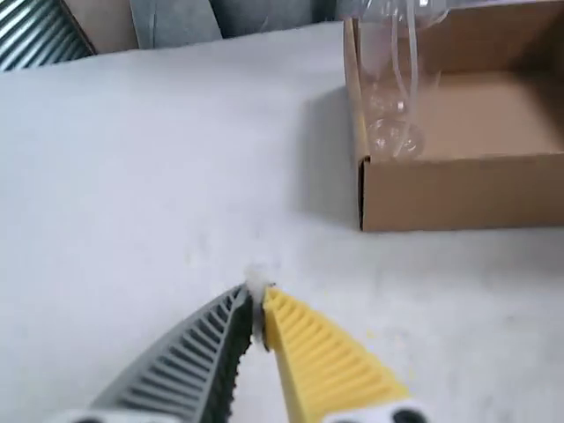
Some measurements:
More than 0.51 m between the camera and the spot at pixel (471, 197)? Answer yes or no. No.
